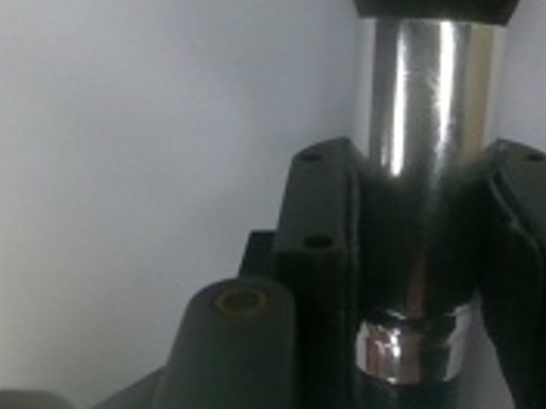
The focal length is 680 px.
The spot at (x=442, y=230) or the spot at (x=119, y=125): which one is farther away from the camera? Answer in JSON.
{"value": "spot at (x=119, y=125)"}
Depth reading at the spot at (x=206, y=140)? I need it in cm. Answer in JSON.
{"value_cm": 11.1}
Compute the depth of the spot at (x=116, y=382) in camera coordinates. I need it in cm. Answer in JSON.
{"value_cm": 12.3}
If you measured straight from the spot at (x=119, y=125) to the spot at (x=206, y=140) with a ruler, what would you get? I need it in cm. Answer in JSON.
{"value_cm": 1.5}
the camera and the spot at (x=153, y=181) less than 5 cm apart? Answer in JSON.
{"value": false}
